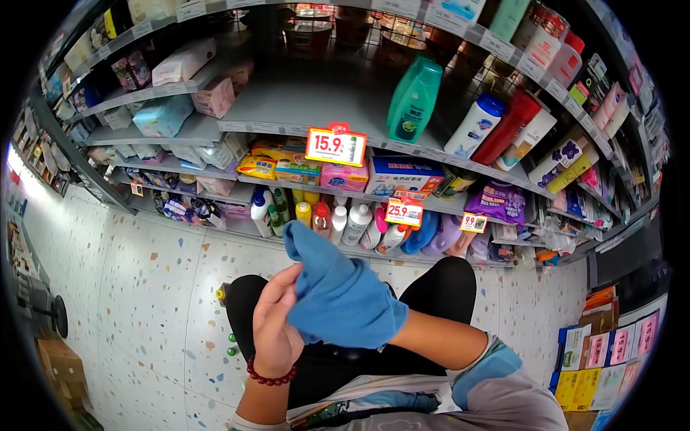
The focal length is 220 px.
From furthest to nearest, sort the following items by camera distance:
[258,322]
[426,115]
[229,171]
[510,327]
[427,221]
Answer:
[510,327] → [427,221] → [229,171] → [426,115] → [258,322]

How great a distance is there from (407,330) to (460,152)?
12.98 inches

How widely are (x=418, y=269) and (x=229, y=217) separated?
876mm

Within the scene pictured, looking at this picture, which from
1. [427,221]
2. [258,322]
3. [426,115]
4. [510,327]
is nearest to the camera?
[258,322]

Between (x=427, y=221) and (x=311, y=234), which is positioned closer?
(x=311, y=234)

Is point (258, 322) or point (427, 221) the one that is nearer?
point (258, 322)

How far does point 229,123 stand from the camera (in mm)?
360

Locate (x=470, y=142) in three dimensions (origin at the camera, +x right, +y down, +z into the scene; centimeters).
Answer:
(23.8, -13.2, 34.5)

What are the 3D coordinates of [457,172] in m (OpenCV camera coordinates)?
(0.294, -0.104, 0.503)

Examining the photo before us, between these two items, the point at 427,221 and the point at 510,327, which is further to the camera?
the point at 510,327

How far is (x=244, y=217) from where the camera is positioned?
2.781 ft

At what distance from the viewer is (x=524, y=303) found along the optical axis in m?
0.952

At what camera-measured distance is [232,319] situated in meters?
0.381

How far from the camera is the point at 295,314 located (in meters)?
0.221

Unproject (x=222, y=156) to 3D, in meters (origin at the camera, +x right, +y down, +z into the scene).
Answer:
(-0.293, -0.140, 0.475)

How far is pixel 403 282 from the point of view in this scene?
3.048 feet

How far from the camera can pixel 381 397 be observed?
0.327 metres

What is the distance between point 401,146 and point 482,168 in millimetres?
191

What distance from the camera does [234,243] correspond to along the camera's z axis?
0.917m

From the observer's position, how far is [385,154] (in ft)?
1.644

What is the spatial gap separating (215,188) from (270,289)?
0.514 metres

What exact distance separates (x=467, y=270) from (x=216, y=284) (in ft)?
3.076

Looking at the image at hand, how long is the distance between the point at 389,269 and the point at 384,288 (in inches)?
28.37
